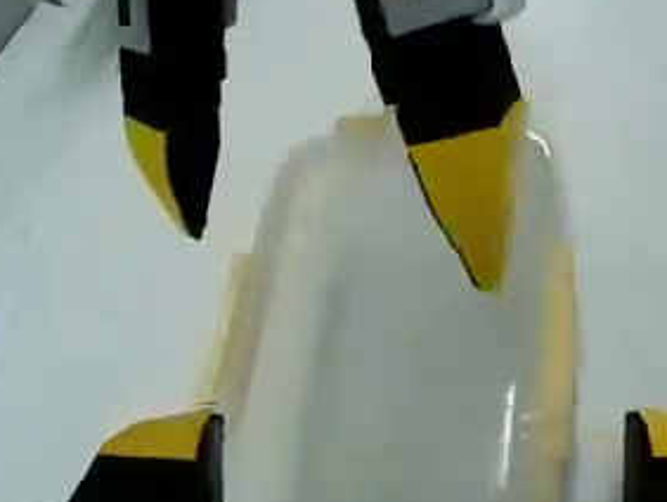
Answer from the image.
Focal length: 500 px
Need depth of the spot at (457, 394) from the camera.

approx. 0.200 metres

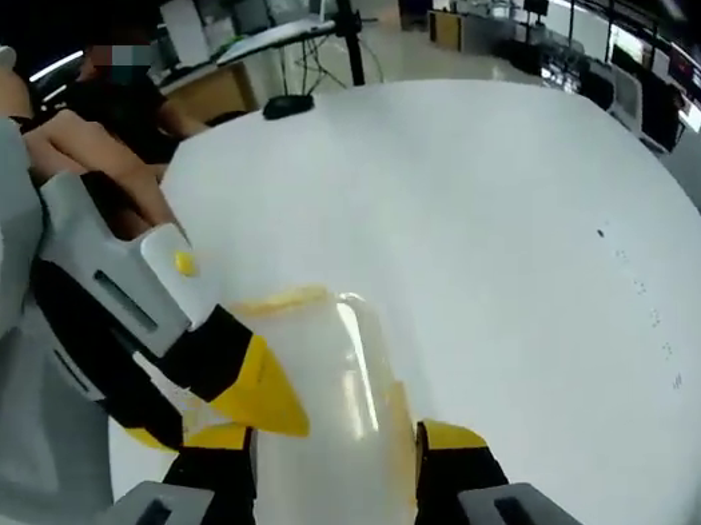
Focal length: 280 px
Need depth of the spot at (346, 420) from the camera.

approx. 0.174 metres

